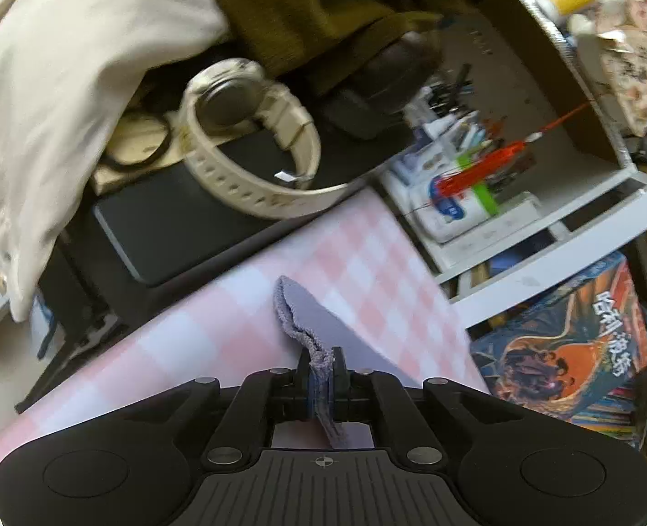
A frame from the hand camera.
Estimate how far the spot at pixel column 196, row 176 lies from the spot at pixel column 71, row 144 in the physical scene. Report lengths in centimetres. 6 centimetres
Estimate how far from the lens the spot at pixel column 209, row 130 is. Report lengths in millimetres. 162 millimetres
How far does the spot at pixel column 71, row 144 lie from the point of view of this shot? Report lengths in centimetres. 10 centimetres
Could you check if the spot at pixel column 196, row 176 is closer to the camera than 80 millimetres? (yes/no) no
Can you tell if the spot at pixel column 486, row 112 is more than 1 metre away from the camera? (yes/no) no
